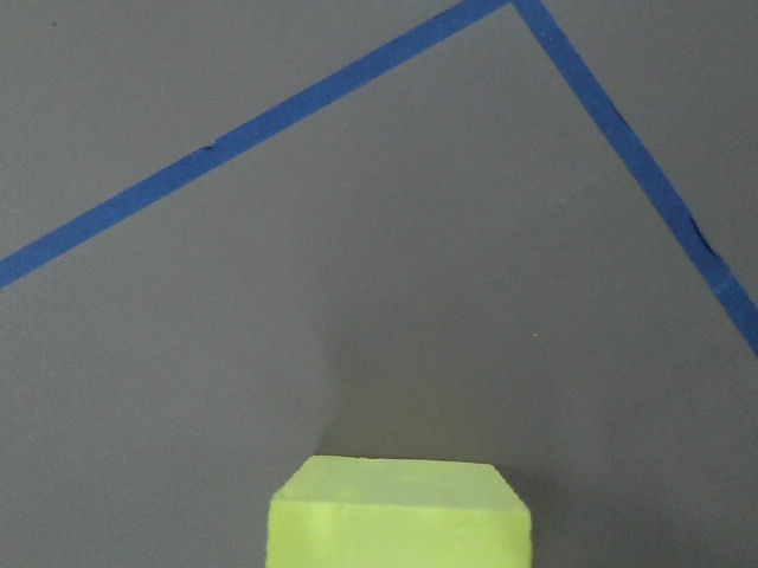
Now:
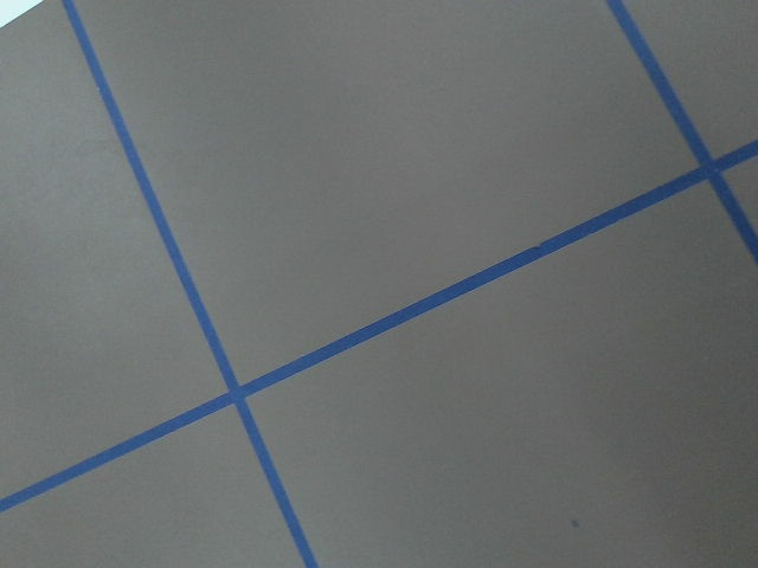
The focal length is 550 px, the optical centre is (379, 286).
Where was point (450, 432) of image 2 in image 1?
[47, 547]
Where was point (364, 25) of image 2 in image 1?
out of view
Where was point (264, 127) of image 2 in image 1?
out of view
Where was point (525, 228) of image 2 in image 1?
[187, 117]
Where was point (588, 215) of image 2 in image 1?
[302, 84]
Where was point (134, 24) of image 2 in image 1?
out of view
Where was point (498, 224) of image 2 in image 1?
[136, 112]
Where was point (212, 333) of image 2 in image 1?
out of view
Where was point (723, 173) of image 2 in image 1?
out of view
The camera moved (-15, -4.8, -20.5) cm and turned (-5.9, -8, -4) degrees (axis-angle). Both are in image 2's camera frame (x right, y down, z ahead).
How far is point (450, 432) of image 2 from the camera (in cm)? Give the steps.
Same point in image 1: (47, 547)
Lens distortion: small
Without the rotation = (47, 547) rotated by (5.9, 8, 4) degrees = (141, 447)
Disparity in x = 141 − 450 = -309 px
Pixels from centre = 141 − 379 = -238 px
Depth = (focal length × move right − pixels from centre × move ahead) / disparity = (550 × (-15) − (-238) × (-20.5)) / (-309) = (-8250 − 4879) / (-309) = -13129 / (-309) = 42.5 cm
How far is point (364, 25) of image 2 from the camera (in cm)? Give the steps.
Same point in image 1: out of view, so can't triangulate
Depth by eye ≈ 44.7 cm
